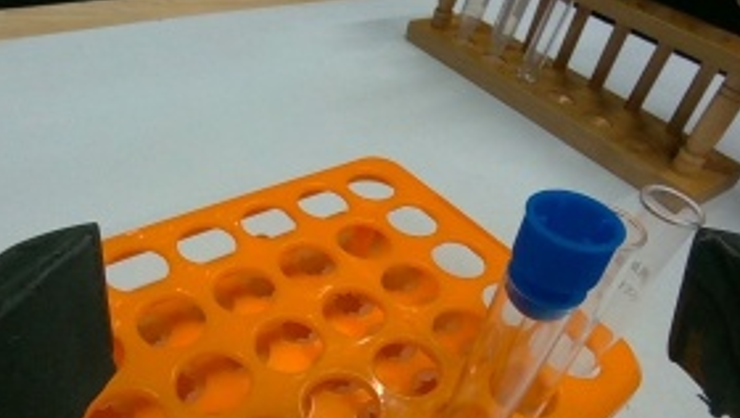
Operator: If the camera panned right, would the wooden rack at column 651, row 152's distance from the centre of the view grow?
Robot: no
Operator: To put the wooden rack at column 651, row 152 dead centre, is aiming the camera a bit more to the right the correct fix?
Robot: yes
